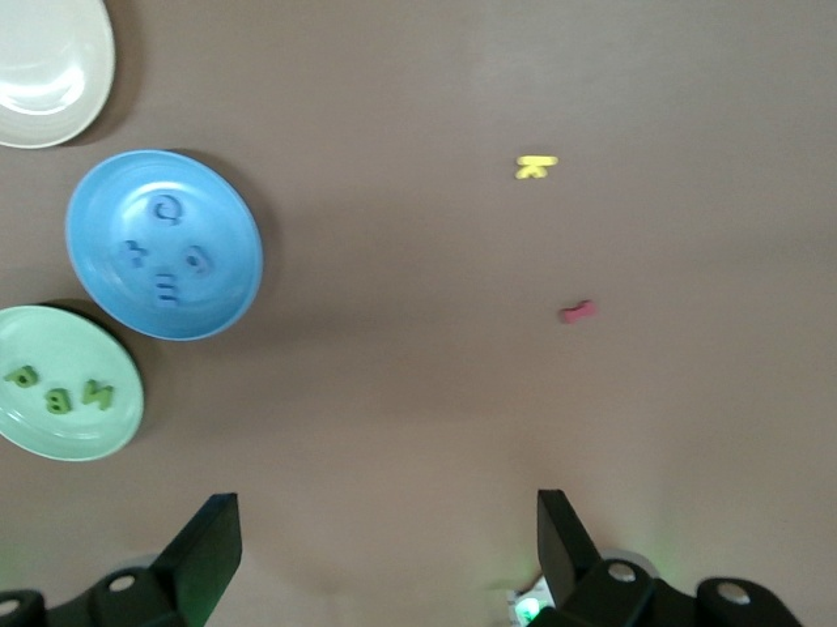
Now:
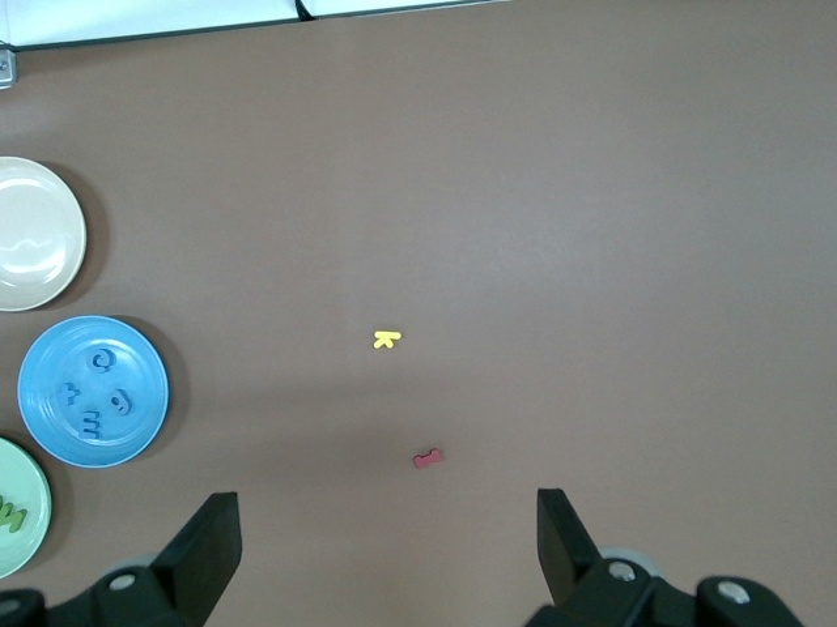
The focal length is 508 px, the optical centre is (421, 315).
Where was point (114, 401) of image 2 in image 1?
[191, 261]
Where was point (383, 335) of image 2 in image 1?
[530, 161]
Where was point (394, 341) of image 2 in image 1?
[544, 169]
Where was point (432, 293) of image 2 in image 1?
[598, 100]
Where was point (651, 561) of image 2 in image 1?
[818, 411]
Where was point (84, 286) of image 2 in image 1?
[122, 109]
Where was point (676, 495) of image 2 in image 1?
out of view
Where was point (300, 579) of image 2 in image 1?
[427, 443]
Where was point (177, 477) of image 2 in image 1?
[279, 344]
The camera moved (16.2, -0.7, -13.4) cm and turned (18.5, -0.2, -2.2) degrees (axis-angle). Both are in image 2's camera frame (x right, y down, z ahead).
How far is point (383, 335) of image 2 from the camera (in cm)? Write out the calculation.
Same point in image 1: (530, 161)
Lens distortion: small
Without the rotation = (530, 161) rotated by (-18.5, 0.2, 2.2) degrees = (530, 334)
Shift in x = 530 − 383 = 147 px
Pixels from centre = 530 − 421 = 109 px
Depth = (focal length × move right − pixels from centre × move ahead) ÷ shift = (508 × 16.2 − 109 × (-13.4)) ÷ 147 = (8229.6 − (-1460.6)) ÷ 147 = 9690.2 ÷ 147 = 65.9 cm
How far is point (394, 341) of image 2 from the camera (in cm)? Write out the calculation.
Same point in image 1: (544, 169)
Lens distortion: small
Without the rotation = (544, 169) rotated by (-18.5, 0.2, 2.2) degrees = (544, 341)
Shift in x = 544 − 394 = 150 px
Pixels from centre = 544 − 421 = 123 px
Depth = (focal length × move right − pixels from centre × move ahead) ÷ shift = (508 × 16.2 − 123 × (-13.4)) ÷ 150 = (8229.6 − (-1648.2)) ÷ 150 = 9877.8 ÷ 150 = 65.9 cm
